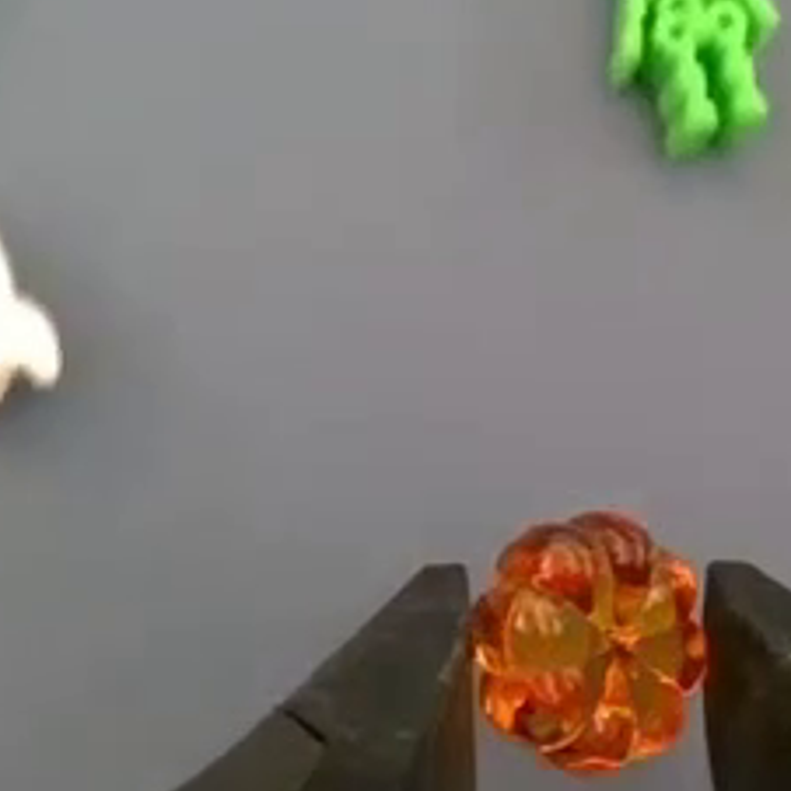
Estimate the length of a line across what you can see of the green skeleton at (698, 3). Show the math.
Physical span ≈ 1.8 cm
Edges: (617, 8), (771, 0)
Span in pixels = √((771 - 617)² + (8 - 0)²) = 154 px
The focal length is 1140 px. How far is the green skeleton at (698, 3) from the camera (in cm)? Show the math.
Depth = focal length × physical span / span in pixels = 1140 × 1.8 / 154 = 13.3 cm
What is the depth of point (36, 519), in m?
0.128
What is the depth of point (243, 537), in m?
0.129
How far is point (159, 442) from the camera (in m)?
0.130
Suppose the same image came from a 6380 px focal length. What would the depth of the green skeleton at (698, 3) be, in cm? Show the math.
Depth = focal length × physical span / span in pixels = 6380 × 1.8 / 154 = 74.6 cm
